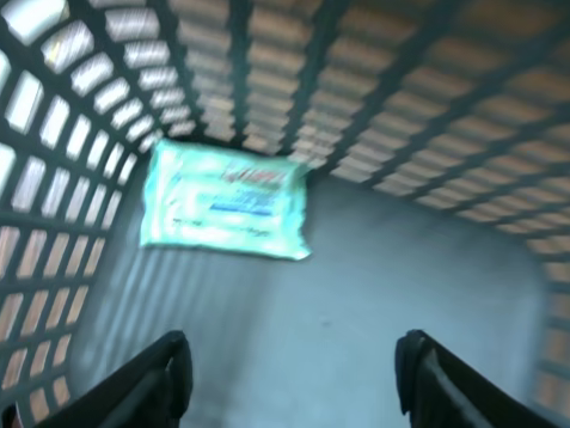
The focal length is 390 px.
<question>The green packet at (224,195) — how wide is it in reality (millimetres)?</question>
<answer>Roughly 73 mm</answer>
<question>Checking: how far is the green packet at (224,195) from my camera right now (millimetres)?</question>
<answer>Roughly 286 mm</answer>
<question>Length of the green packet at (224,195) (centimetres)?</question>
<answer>Roughly 12.1 cm</answer>
